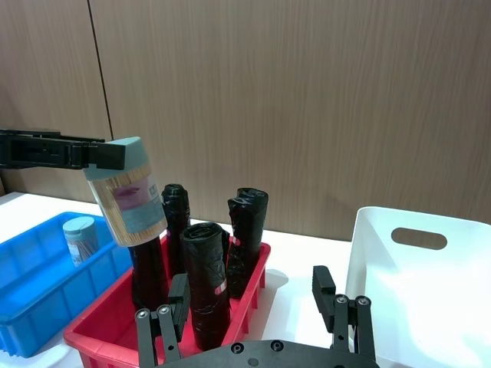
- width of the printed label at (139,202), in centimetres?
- Just about 3.2 cm.
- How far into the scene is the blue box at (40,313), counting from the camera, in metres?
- Estimated at 0.366 m.
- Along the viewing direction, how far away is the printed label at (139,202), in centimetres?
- Maybe 23.6 cm.
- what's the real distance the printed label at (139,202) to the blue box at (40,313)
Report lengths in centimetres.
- 25.6 cm
